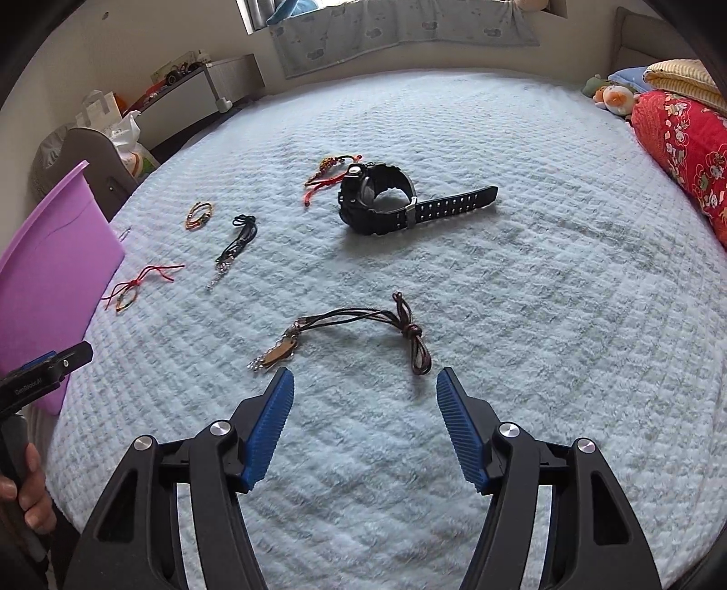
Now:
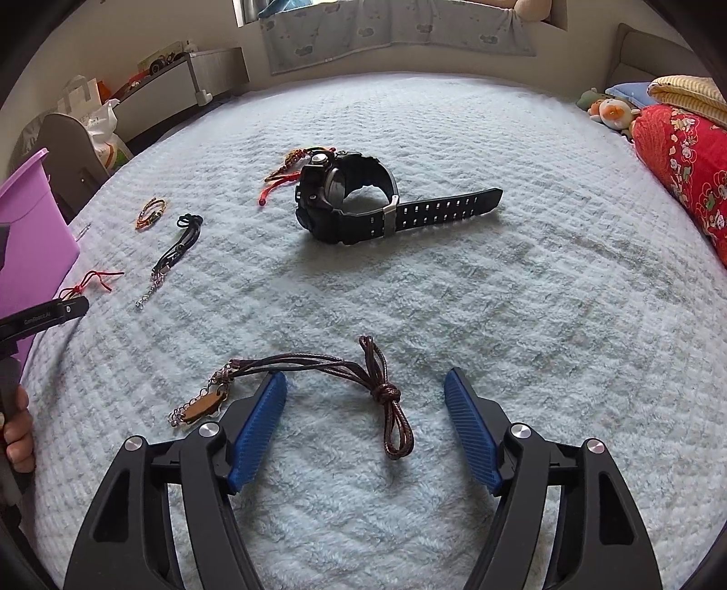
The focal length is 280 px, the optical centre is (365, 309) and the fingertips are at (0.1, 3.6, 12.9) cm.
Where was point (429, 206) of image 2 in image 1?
[439, 204]
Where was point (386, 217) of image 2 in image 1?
[408, 213]
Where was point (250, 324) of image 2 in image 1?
[310, 294]
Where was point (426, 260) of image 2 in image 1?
[439, 243]
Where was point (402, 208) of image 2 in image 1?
[420, 206]
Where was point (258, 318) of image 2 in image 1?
[317, 289]
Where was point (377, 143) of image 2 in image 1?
[396, 149]
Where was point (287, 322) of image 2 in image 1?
[340, 288]
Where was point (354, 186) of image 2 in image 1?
[381, 189]
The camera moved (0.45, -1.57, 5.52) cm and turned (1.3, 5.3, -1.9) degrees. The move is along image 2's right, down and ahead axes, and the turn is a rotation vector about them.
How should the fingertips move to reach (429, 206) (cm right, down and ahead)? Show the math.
In image 1: (439, 204)
Lens distortion: too large to triangulate
Depth by eye: about 15.8 cm
Right of the camera: about 3.9 cm
Down from the camera: about -6.2 cm
Offset = (right, down, depth) - fingertips = (3.9, -6.2, 15.8) - (0.1, 3.6, 12.9) = (3.8, -9.8, 2.9) cm
Between the fingers? no
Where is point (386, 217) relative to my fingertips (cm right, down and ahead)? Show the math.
In image 1: (408, 213)
Lens distortion: small
With the camera's turn undone = (408, 213) rotated by (-1.3, -5.3, 1.9) degrees = (385, 222)
Disparity in y = 222 - 217 = 5 px, too small to triangulate
Depth by eye: about 15.5 cm
Right of the camera: about 1.2 cm
Down from the camera: about -5.3 cm
Offset = (right, down, depth) - fingertips = (1.2, -5.3, 15.5) - (0.1, 3.6, 12.9) = (1.1, -8.9, 2.6) cm
Between the fingers? no
